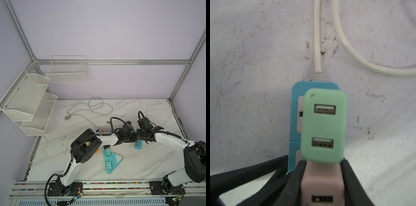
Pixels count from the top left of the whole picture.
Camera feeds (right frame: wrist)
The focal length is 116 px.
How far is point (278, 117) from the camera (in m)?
0.15
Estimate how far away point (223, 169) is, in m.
0.15
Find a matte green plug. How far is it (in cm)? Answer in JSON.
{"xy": [324, 124], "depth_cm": 6.6}
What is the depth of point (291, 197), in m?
0.06
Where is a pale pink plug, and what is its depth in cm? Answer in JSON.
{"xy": [322, 179], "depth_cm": 6.7}
